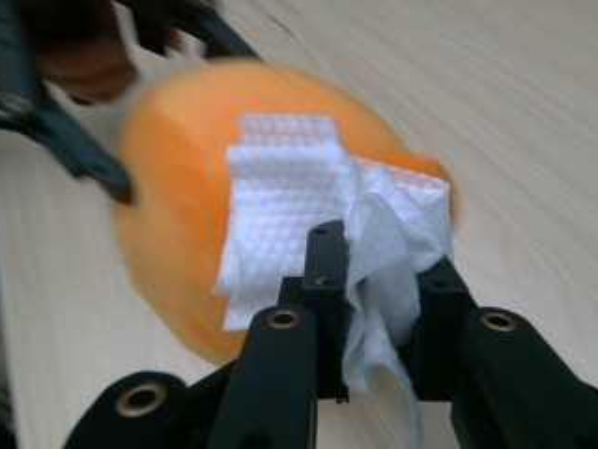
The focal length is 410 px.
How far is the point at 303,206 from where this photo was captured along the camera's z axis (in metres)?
0.10

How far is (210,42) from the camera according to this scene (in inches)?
6.87

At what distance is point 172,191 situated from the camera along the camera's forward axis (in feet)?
0.40

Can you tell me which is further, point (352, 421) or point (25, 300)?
point (25, 300)

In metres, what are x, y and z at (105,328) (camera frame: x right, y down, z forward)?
(-0.098, 0.053, 0.213)

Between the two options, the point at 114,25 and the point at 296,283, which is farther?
the point at 114,25

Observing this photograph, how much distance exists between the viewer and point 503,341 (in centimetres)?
6.1

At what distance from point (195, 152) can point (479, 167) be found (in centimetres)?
19.7

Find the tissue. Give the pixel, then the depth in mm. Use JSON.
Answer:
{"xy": [305, 197], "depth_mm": 101}

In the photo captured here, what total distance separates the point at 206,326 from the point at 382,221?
0.194 feet

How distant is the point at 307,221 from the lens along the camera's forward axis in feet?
0.33

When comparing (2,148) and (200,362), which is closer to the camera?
(200,362)

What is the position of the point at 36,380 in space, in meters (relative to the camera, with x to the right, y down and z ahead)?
(-0.124, 0.074, 0.201)

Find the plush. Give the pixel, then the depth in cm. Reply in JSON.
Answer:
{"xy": [174, 234], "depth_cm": 12.9}

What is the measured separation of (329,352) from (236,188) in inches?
1.85

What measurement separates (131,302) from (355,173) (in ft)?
0.55

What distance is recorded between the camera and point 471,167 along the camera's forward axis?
0.25 m

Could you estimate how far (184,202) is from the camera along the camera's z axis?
0.11 meters

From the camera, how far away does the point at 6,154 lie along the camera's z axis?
0.31 m
